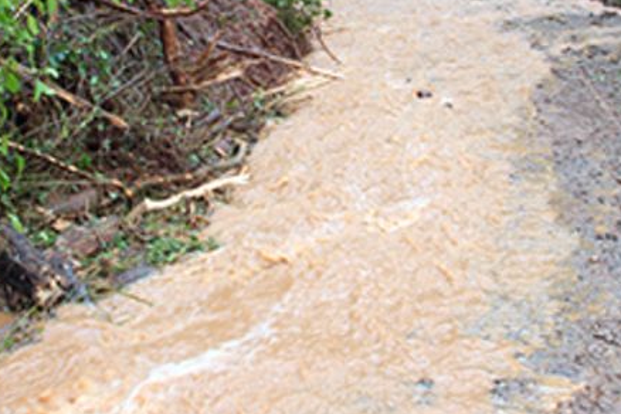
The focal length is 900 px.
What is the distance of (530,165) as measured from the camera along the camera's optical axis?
18.4ft

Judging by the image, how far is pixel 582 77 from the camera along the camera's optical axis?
7.05m

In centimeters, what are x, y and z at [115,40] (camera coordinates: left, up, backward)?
(125, 107, -568)

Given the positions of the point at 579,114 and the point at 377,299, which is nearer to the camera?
the point at 377,299

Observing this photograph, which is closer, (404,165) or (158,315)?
(158,315)

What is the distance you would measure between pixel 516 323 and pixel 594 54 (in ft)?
14.1

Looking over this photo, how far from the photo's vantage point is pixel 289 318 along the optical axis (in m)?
4.19

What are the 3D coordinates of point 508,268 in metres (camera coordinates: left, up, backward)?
(-0.95, -0.29, -4.45)

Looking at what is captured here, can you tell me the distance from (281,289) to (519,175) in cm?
184

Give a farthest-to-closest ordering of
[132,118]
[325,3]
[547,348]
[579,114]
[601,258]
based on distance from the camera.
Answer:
[325,3] → [579,114] → [132,118] → [601,258] → [547,348]

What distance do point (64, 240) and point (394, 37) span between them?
470cm

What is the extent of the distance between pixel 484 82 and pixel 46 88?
148 inches

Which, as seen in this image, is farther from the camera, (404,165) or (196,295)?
(404,165)

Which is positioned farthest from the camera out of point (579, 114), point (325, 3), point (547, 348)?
point (325, 3)

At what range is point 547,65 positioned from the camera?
741cm

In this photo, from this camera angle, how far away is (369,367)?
12.3 feet

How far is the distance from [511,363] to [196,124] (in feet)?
9.84

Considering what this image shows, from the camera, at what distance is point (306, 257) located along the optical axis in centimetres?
471

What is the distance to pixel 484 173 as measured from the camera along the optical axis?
552 centimetres

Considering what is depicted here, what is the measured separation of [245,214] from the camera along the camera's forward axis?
5.22 metres

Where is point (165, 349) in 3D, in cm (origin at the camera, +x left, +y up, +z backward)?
(63, -61, -395)

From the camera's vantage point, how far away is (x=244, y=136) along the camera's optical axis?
6210 mm

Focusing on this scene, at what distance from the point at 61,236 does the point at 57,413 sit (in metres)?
1.40
